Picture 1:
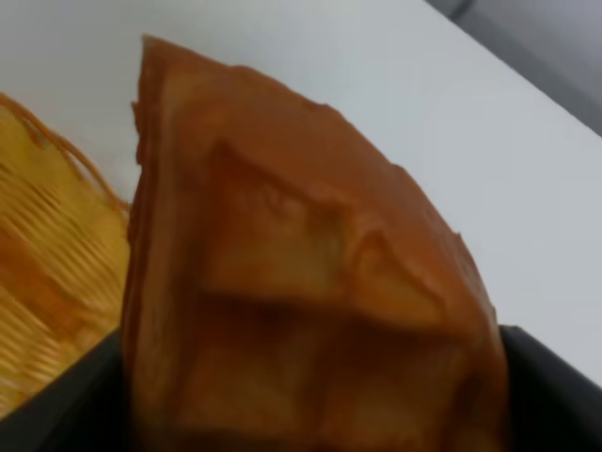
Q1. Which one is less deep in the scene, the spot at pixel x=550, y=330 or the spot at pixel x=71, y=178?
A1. the spot at pixel x=71, y=178

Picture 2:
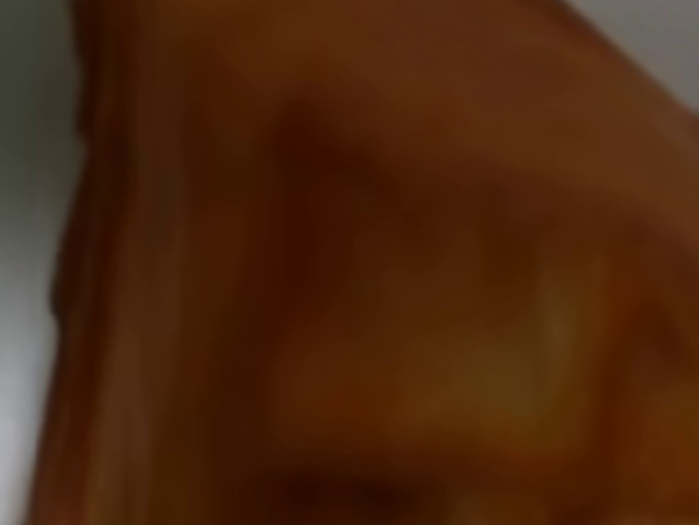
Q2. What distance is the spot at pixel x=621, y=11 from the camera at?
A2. 118 mm

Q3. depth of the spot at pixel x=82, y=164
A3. 116 mm

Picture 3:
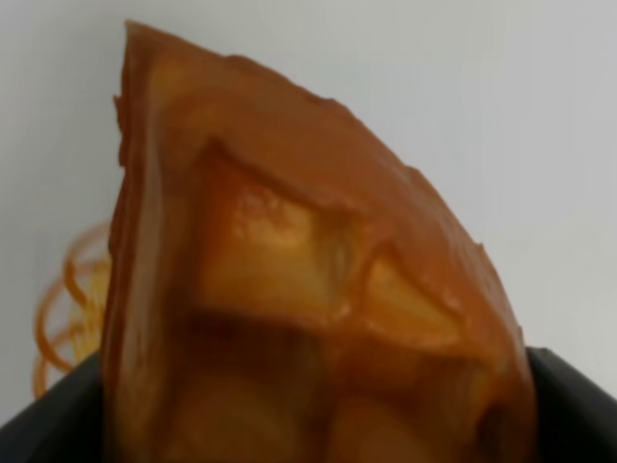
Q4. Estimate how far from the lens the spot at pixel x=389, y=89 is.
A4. 288 mm

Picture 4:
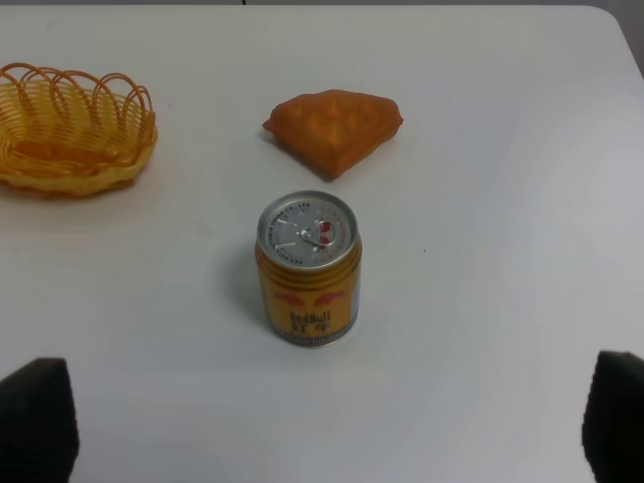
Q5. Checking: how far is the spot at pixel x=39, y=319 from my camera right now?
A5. 423 mm

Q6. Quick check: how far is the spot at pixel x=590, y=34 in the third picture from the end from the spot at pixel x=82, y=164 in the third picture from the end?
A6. 40 mm

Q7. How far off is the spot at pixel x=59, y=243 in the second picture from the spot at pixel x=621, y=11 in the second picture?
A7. 47 mm

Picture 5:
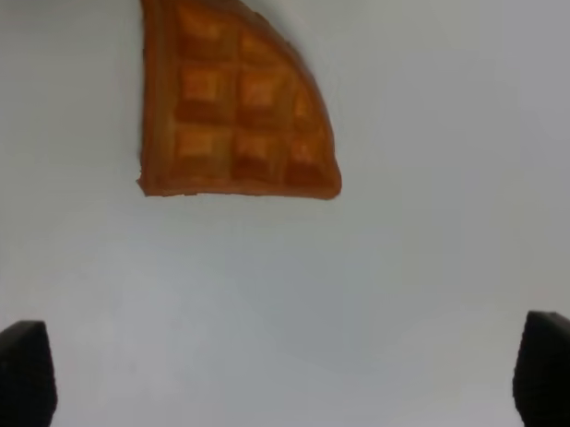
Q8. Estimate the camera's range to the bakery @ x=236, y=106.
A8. 205 mm

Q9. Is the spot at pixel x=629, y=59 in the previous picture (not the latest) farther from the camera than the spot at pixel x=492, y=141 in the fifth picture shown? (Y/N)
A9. Y

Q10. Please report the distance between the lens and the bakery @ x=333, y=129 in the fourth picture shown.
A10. 488 mm

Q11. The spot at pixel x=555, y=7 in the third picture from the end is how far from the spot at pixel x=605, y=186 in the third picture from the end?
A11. 85 mm

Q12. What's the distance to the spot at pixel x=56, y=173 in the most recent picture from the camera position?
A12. 228 mm

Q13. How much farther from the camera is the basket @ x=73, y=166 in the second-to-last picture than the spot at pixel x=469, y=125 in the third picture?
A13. 214 mm

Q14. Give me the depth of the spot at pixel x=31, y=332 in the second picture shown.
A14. 120 mm

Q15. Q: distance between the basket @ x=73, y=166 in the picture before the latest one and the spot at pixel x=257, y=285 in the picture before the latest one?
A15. 188 mm

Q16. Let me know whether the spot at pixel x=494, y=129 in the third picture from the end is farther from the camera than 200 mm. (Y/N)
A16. Y

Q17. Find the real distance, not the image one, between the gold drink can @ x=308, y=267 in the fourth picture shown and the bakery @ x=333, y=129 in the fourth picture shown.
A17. 175 mm

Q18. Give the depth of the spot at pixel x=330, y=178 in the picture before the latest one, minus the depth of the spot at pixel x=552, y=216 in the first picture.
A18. 190 mm

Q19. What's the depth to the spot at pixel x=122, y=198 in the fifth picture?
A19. 237 mm

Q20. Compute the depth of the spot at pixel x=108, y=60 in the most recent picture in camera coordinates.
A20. 222 mm

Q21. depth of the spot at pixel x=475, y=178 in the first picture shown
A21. 307 mm

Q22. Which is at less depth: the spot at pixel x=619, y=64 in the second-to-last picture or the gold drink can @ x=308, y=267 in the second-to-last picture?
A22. the gold drink can @ x=308, y=267 in the second-to-last picture

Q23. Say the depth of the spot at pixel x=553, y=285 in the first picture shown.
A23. 310 mm

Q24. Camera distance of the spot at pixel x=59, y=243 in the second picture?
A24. 118 mm

